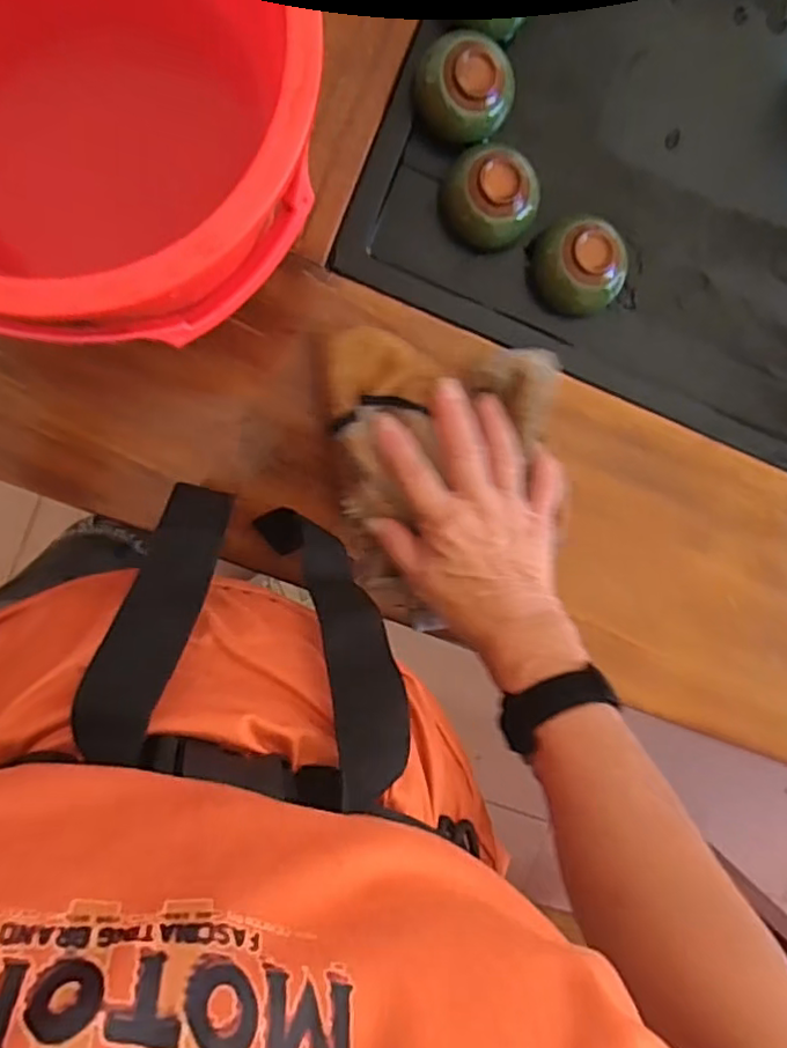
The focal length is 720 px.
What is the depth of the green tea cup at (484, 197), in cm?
46.4
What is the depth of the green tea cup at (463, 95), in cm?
45.2
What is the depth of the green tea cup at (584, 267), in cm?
47.7
